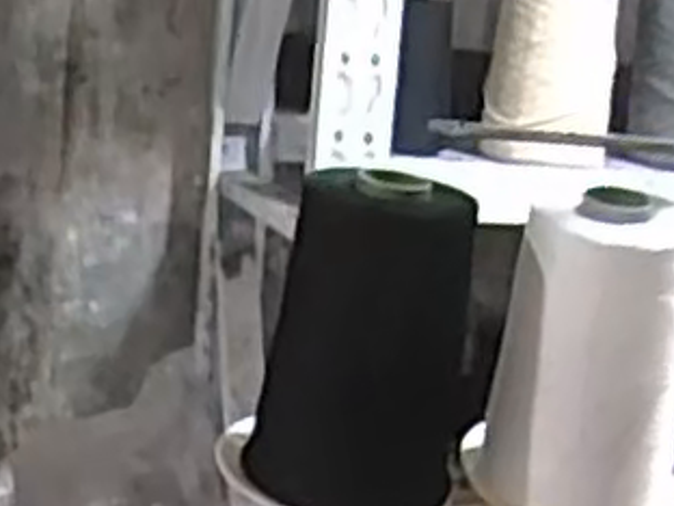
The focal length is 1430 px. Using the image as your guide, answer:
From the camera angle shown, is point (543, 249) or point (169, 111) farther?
point (169, 111)

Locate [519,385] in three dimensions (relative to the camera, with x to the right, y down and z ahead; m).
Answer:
(0.093, 0.068, 0.720)

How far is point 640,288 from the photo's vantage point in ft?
2.23

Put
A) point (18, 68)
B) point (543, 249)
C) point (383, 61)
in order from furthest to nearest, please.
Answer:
point (18, 68) → point (383, 61) → point (543, 249)

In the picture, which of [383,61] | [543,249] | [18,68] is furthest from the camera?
[18,68]

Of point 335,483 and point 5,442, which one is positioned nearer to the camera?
point 335,483

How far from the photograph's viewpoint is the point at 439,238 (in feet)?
2.30

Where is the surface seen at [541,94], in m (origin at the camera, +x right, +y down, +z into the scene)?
(0.202, -0.157, 1.399)

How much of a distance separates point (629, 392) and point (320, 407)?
0.504 feet

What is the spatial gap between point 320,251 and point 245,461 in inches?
4.61

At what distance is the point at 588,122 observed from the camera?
4.501 ft

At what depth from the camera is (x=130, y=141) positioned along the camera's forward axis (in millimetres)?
1808

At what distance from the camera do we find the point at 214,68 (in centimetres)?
176.8

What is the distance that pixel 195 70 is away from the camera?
1.81 m

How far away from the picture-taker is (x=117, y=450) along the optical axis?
1.67 meters

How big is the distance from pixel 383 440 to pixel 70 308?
1169 mm

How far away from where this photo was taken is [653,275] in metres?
0.68

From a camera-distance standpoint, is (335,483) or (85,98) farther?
(85,98)

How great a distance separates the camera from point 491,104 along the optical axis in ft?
4.81

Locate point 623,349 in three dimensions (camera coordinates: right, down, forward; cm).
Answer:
(14.1, 4.8, 69.7)

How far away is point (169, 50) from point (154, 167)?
0.487 feet

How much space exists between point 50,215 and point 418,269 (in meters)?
1.16

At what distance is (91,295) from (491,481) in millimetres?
1164
